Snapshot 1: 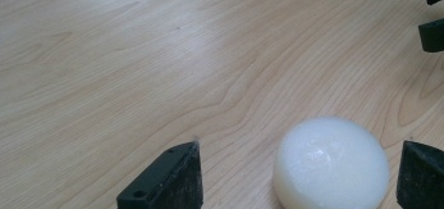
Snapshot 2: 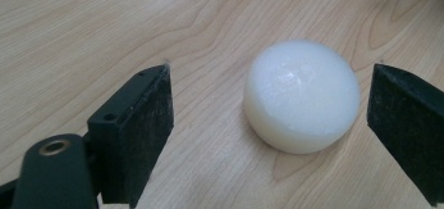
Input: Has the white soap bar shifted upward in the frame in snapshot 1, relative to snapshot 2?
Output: no
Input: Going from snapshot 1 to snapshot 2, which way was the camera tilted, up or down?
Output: down
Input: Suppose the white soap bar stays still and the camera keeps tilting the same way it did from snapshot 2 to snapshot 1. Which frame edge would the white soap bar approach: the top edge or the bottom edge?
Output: the bottom edge
